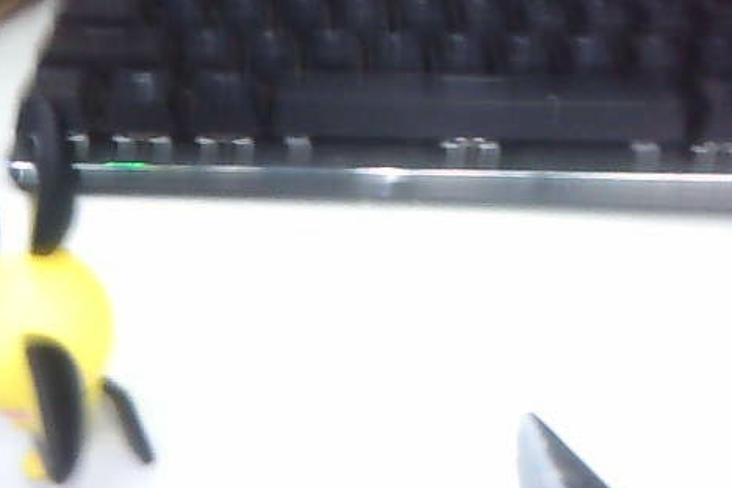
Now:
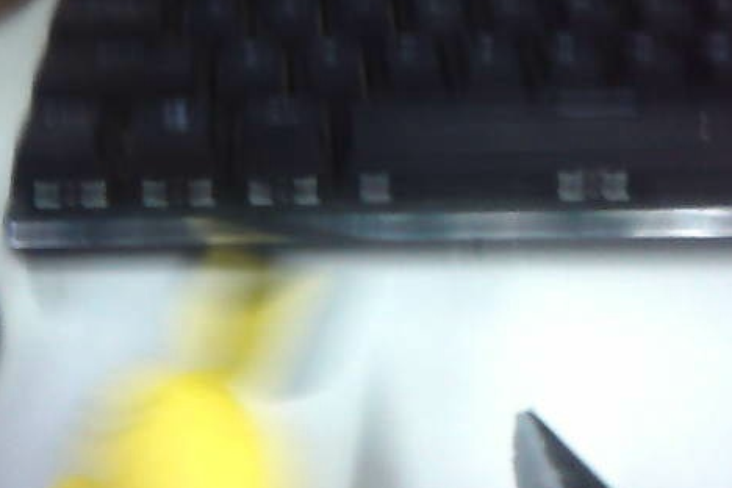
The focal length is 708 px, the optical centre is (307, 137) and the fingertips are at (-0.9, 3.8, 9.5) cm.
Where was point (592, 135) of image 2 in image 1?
[467, 110]
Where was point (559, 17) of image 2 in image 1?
[459, 21]
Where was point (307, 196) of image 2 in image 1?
[245, 154]
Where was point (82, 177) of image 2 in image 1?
[68, 130]
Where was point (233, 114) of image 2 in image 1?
[189, 85]
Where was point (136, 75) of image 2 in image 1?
[117, 54]
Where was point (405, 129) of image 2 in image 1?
[318, 98]
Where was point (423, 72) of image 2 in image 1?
[342, 59]
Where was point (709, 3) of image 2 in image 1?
[585, 14]
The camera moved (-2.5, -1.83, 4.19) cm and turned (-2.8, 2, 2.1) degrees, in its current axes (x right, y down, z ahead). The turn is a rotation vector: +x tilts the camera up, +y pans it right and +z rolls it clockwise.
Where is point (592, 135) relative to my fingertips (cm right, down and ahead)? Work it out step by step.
Match in image 1: (467, 110)
Lens distortion: small
Corrected for the turn = (467, 110) rotated by (2.8, -2, -2.1) degrees = (440, 70)
Shift in x = 440 − 592 = -152 px
Pixels from centre = 440 − 307 = 133 px
Depth = (focal length × move right − pixels from centre × move ahead) / shift = (708 × (-2.5) − 133 × 4.19) / (-152) = (-1770 − 557.27) / (-152) = -2327.27 / (-152) = 15.3 cm
Right of the camera = (x − centre x) × depth / focal length = (592 − 307) × 15.3 / 708 = 6.2 cm
Down from the camera = (y − centre y) × depth / focal length = (135 − 137) × 15.3 / 708 = 0.0 cm
Offset = (right, down, depth) − fingertips = (6.2, 0.0, 15.3) − (-0.9, 3.8, 9.5) = (7.1, -3.8, 5.8) cm
Is that point where the fingertips would close? no
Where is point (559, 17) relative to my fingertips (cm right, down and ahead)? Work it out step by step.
Match in image 1: (459, 21)
Lens distortion: small
Corrected for the turn = (459, 21) rotated by (2.8, -2, -2.1) degrees = (430, -19)
Shift in x = 430 − 559 = -129 px
Pixels from centre = 430 − 307 = 123 px
Depth = (focal length × move right − pixels from centre × move ahead) / shift = (708 × (-2.5) − 123 × 4.19) / (-129) = (-1770 − 515.37) / (-129) = -2285.37 / (-129) = 17.7 cm
Right of the camera = (x − centre x) × depth / focal length = (559 − 307) × 17.7 / 708 = 6.3 cm
Down from the camera = (y − centre y) × depth / focal length = (17 − 137) × 17.7 / 708 = -3.0 cm
Offset = (right, down, depth) − fingertips = (6.3, -3.0, 17.7) − (-0.9, 3.8, 9.5) = (7.2, -6.8, 8.2) cm
Is that point where the fingertips would close? no
